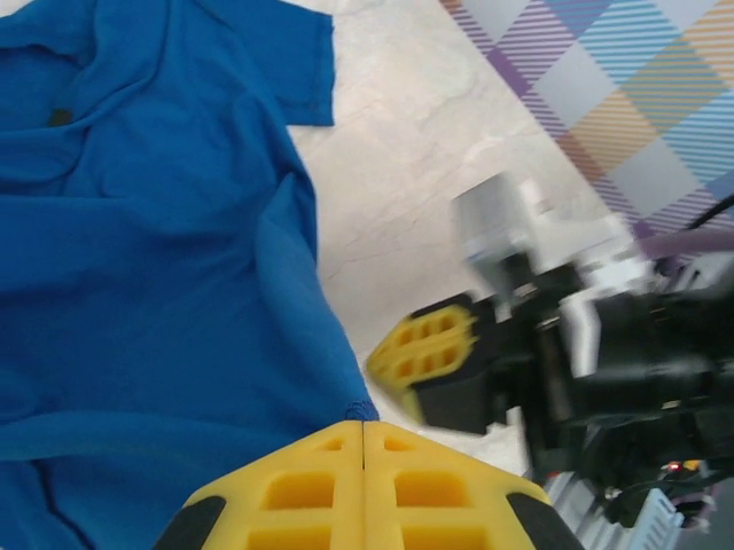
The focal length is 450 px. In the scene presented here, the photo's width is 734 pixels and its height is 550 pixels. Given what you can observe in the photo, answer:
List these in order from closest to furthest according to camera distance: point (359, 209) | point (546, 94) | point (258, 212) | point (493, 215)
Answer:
point (493, 215), point (258, 212), point (359, 209), point (546, 94)

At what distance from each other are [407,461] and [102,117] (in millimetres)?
385

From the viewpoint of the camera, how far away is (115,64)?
0.371 m

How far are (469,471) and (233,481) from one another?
0.118ft

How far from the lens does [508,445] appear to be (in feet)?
1.317

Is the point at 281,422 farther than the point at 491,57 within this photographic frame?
No

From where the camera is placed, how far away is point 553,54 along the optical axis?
2.126ft

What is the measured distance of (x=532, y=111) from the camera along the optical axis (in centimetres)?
70.7

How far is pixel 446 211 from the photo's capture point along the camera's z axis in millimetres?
488

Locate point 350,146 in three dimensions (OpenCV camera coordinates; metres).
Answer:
(-0.011, -0.136, 0.470)

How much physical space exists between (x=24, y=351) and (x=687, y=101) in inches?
29.13

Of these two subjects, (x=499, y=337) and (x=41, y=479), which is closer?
(x=499, y=337)

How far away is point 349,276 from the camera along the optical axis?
0.406 m

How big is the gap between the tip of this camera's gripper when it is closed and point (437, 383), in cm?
11.9

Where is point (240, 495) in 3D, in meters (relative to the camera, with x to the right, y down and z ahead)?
(-0.017, 0.031, 0.063)

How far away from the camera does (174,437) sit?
279 millimetres

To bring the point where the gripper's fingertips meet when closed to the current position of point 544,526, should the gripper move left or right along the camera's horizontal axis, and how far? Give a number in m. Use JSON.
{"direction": "right", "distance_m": 0.022}

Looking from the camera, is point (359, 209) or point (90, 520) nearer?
point (90, 520)

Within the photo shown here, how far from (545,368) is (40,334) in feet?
1.000

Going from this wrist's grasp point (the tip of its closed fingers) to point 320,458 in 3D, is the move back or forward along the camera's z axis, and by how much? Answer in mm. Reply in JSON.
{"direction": "back", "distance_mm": 19}

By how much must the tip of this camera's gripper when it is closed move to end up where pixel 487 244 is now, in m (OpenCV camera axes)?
(0.045, -0.047, 0.068)

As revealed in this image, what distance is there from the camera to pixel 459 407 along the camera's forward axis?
0.697 ft

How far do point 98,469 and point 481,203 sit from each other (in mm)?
279

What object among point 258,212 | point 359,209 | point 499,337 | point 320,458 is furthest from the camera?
point 359,209

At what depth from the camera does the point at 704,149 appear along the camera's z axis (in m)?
0.575

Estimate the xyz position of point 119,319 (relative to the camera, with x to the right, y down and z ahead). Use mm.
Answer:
(-168, 30, 313)

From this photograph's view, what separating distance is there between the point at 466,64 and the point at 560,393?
1.821 feet
